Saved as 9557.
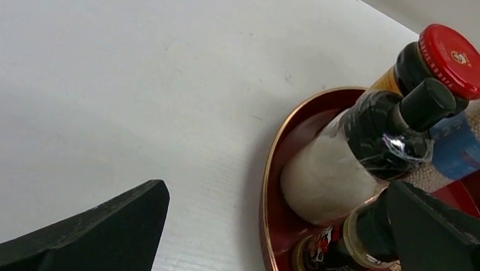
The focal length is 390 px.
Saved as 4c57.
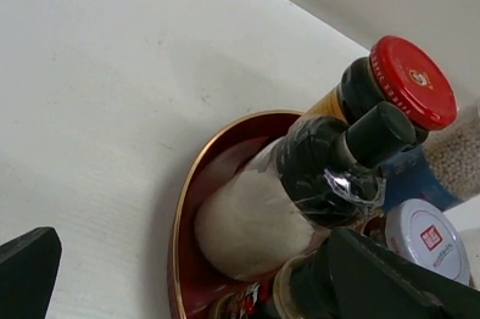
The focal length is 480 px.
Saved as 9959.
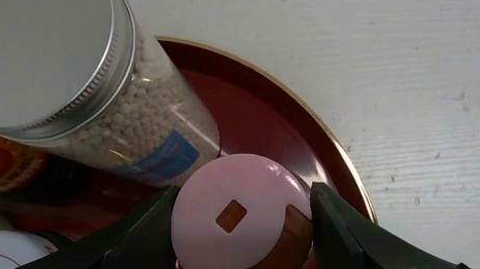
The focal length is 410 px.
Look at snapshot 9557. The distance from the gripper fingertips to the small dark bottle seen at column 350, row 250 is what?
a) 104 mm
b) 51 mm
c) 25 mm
a
